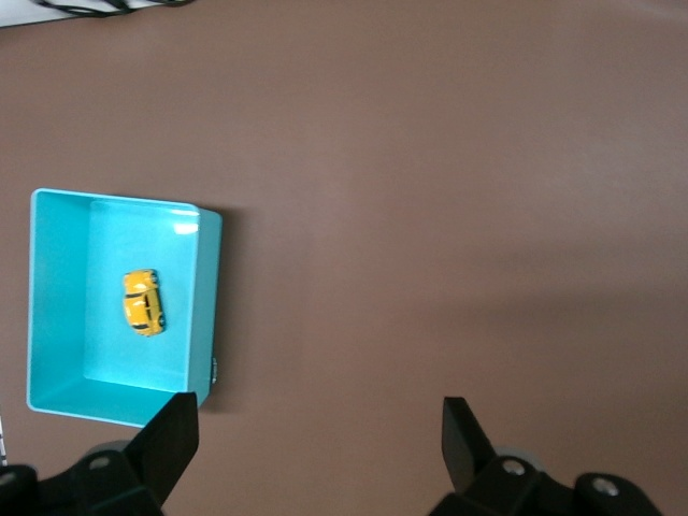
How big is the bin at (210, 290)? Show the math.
Physical size ≈ 33.9 cm
Edge pixels: (118, 423), (127, 197)
Size in the image = √((127 − 118)² + (423 − 197)²) = 226 px
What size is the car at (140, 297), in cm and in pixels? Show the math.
Physical size ≈ 10.7 cm
Edge pixels: (136, 270), (148, 336)
Size in the image = √((148 − 136)² + (336 − 270)²) = 67 px
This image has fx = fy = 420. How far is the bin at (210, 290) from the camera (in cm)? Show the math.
Distance from the camera = focal length × physical size / size in the image = 420 × 33.9 / 226 = 63.0 cm
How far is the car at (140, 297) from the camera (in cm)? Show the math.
Distance from the camera = focal length × physical size / size in the image = 420 × 10.7 / 67 = 67.1 cm
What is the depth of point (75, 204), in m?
0.633
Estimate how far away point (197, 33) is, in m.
0.628
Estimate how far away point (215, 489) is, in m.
0.690
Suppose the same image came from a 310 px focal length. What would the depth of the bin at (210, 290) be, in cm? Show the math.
Distance from the camera = focal length × physical size / size in the image = 310 × 33.9 / 226 = 46.5 cm
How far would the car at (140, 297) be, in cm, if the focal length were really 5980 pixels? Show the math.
Distance from the camera = focal length × physical size / size in the image = 5980 × 10.7 / 67 = 955.0 cm
